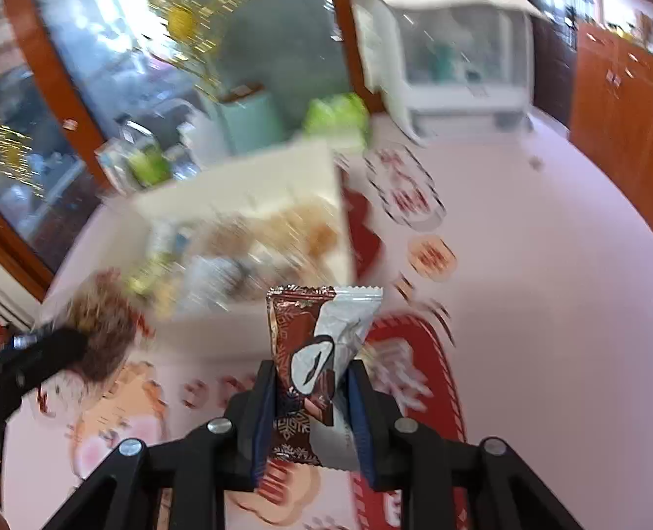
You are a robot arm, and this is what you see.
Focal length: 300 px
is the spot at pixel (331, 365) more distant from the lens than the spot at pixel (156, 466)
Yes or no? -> yes
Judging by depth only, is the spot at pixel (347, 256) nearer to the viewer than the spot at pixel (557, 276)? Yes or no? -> yes
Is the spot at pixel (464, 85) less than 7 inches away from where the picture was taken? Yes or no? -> no
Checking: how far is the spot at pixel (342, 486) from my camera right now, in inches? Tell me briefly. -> Depth: 7.3 inches.
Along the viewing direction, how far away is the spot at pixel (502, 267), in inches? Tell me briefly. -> 11.3 inches from the camera.
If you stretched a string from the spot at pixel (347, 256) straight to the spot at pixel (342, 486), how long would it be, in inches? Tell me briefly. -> Roughly 7.1 inches in a straight line.
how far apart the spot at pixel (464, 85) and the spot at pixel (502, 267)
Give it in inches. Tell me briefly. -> Approximately 11.6 inches.
